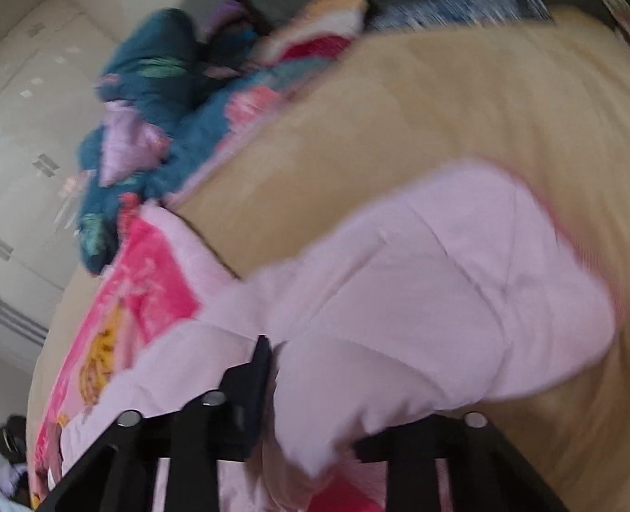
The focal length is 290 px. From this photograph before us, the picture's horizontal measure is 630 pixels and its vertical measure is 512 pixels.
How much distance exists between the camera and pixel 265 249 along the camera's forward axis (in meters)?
0.253

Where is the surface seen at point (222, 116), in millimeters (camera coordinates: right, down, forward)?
(-184, -286, 506)

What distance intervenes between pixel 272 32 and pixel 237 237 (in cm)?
94.0

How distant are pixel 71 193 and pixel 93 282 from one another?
5.835ft

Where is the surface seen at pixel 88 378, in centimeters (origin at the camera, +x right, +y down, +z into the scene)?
(-36.6, 19.3, 31.7)

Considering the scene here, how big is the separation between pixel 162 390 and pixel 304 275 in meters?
0.128

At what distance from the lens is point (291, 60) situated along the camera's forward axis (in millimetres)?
530

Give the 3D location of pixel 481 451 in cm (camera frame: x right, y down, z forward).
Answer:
(4.4, 4.9, 5.1)

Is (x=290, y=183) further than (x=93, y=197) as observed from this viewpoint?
No

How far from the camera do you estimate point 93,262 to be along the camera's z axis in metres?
0.550

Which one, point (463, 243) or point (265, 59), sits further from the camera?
point (265, 59)

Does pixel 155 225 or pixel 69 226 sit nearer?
pixel 155 225

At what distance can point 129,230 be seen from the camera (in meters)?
0.515

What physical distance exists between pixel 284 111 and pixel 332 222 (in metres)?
0.324

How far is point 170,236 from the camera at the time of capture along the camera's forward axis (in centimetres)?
37.6

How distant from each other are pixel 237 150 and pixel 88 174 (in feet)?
1.746

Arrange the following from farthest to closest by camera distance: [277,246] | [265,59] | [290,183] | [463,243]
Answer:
[265,59] → [290,183] → [277,246] → [463,243]

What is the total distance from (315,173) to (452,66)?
0.833ft

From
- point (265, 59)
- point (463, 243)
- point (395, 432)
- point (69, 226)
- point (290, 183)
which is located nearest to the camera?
point (395, 432)

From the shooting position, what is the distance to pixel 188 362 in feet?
0.544

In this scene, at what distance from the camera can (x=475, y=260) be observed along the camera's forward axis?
119 millimetres

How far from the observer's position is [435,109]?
9.81 inches

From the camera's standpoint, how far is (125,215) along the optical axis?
527 millimetres
